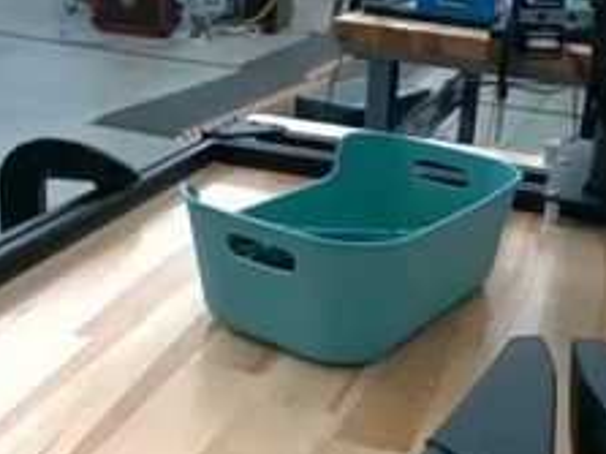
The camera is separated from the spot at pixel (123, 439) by 43 centimeters.
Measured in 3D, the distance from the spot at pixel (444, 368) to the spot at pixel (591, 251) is 22 centimeters.
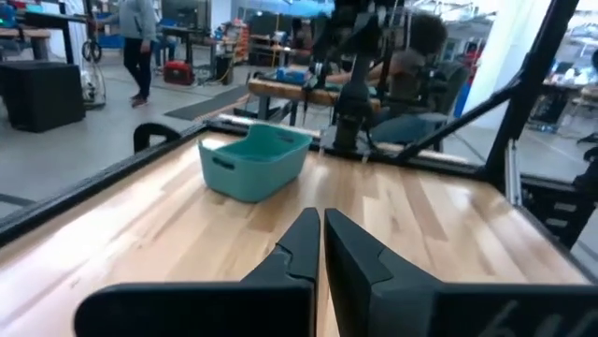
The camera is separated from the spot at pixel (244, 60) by 478 centimeters.
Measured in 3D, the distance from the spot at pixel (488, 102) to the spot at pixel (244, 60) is 462 centimeters.
